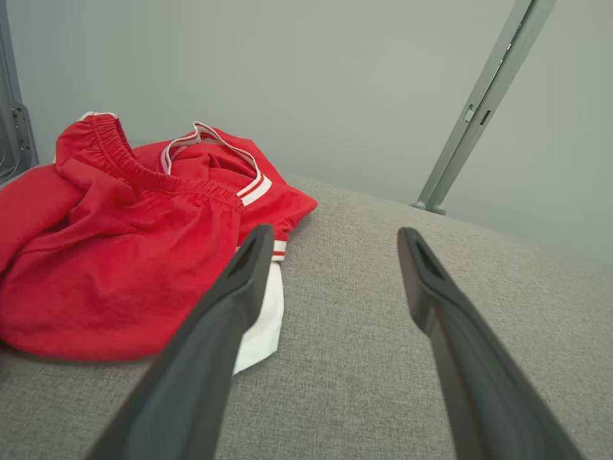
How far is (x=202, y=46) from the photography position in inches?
20.29

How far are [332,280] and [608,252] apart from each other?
94.9 centimetres

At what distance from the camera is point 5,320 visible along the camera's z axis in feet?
0.524

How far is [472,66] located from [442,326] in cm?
67.0

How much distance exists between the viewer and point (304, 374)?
0.202 meters

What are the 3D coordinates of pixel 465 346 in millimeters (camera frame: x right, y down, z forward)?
(35, 26, 68)

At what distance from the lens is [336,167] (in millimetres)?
684

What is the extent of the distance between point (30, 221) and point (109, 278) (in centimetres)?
5.0

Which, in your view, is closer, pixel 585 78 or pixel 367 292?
pixel 367 292

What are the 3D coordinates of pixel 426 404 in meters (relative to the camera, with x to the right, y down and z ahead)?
(0.080, 0.117, 0.205)

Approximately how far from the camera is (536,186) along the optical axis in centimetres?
69.1

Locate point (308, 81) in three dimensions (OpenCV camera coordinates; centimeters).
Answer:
(0.4, -27.4, 56.6)

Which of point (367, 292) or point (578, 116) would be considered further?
point (578, 116)

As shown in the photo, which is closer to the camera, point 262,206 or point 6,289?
point 6,289

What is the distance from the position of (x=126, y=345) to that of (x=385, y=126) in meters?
0.598

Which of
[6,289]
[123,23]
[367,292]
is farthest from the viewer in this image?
[123,23]

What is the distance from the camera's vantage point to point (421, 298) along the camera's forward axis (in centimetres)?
8.4

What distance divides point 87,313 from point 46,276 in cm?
2.9

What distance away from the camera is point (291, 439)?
0.574ft

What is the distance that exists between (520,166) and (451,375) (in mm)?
776

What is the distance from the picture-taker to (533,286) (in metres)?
0.335

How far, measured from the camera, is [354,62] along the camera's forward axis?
552 millimetres

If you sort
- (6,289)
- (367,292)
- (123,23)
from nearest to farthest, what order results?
(6,289), (367,292), (123,23)
